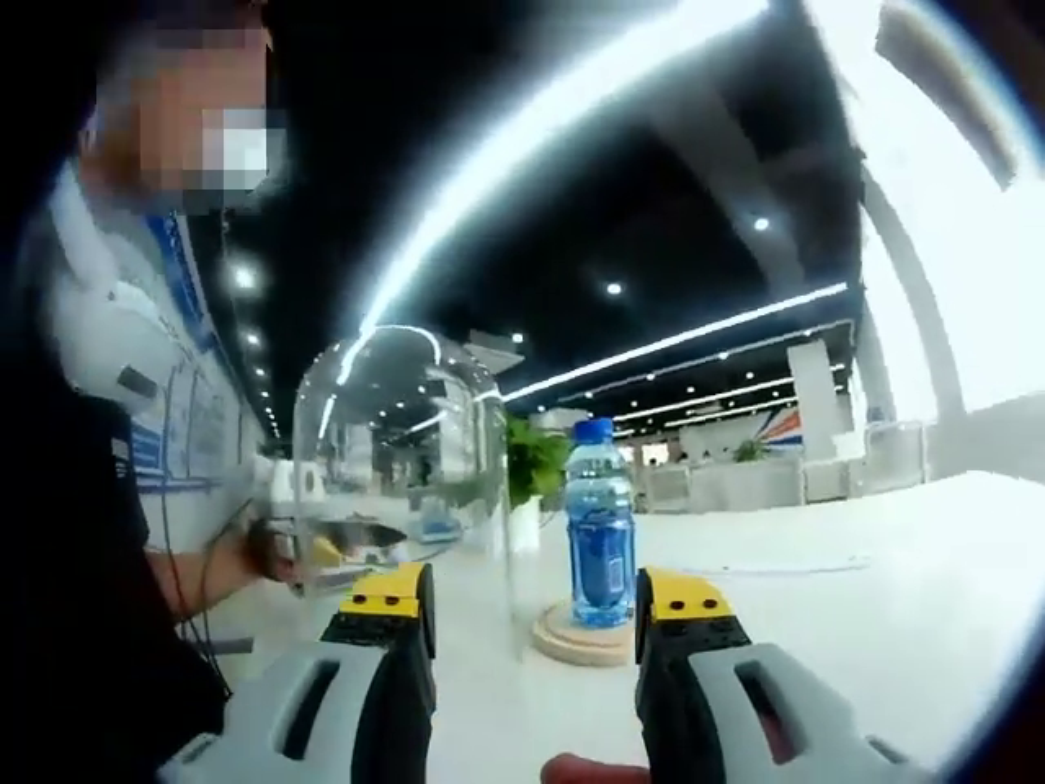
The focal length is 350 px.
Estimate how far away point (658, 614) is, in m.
0.07
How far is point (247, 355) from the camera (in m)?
3.78
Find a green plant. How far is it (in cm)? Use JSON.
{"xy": [753, 449], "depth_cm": 328.6}
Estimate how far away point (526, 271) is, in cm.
313.4
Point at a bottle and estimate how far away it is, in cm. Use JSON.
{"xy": [600, 518], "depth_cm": 30.4}
